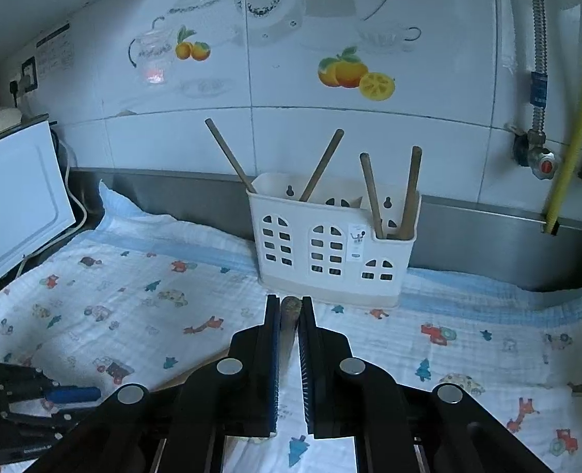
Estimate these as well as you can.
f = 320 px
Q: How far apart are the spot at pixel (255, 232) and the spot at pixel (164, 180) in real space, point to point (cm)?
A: About 24.3 centimeters.
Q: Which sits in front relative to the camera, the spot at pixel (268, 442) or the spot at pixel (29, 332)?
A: Closer: the spot at pixel (268, 442)
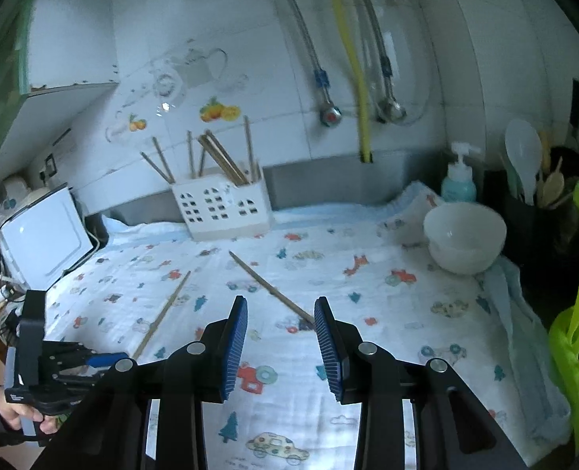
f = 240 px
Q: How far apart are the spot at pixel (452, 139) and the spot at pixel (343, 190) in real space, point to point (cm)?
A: About 28.4 centimeters.
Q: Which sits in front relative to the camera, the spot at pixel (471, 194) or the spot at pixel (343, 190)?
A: Closer: the spot at pixel (471, 194)
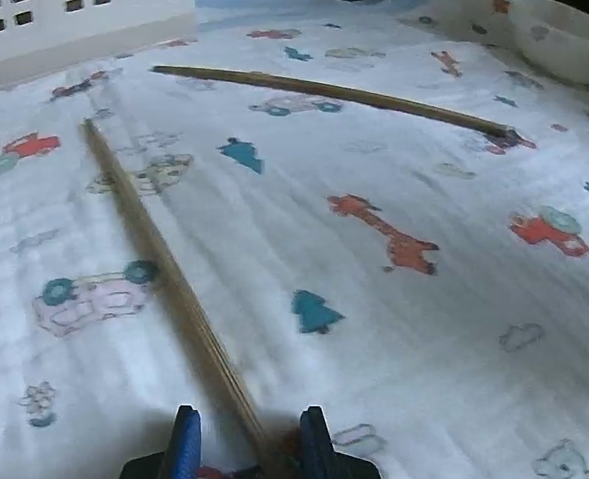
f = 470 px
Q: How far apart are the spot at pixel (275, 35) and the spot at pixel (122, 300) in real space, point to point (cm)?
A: About 30.3 centimeters.
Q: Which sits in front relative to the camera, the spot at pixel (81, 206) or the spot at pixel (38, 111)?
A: Closer: the spot at pixel (81, 206)
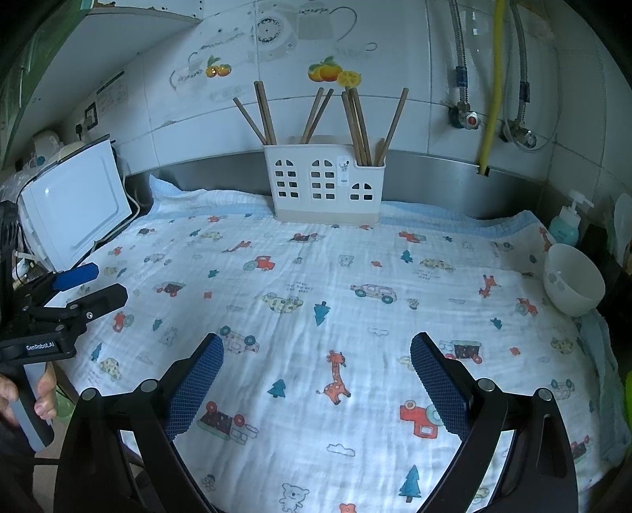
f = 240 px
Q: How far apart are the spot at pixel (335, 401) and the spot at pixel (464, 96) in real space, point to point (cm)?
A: About 49.3 centimeters.
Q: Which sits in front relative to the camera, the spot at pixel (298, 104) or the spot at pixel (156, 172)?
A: Closer: the spot at pixel (298, 104)
